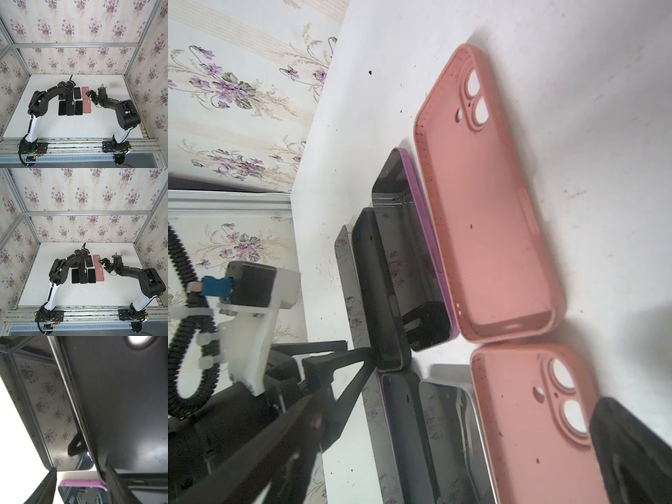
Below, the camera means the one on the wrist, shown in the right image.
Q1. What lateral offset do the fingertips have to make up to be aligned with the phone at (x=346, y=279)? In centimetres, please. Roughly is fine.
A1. 14 left

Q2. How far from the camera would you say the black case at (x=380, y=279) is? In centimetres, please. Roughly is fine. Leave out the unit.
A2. 28

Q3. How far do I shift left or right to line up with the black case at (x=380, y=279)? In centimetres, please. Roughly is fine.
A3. 7 left

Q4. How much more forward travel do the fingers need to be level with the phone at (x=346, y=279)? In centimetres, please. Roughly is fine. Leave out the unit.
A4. 25

